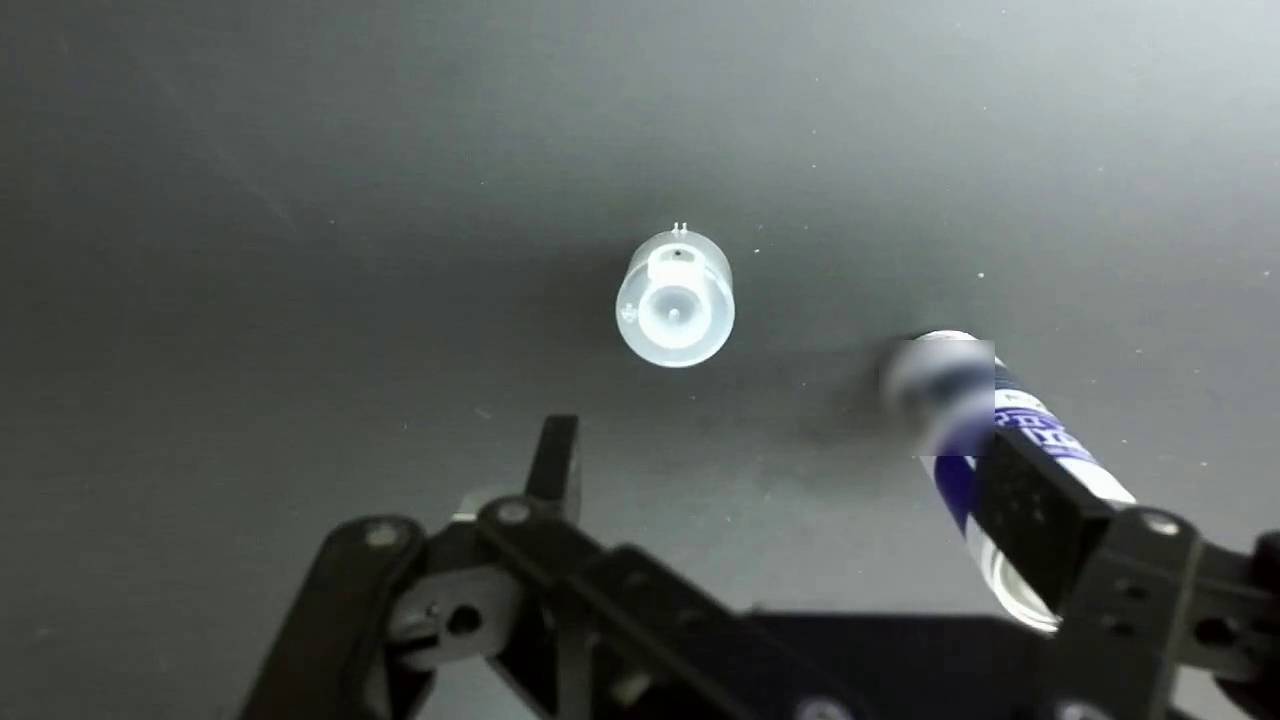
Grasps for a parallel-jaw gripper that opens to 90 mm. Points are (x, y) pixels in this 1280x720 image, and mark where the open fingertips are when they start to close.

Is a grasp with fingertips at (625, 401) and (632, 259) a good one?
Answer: No

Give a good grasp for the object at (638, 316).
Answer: [[603, 288], [749, 303]]

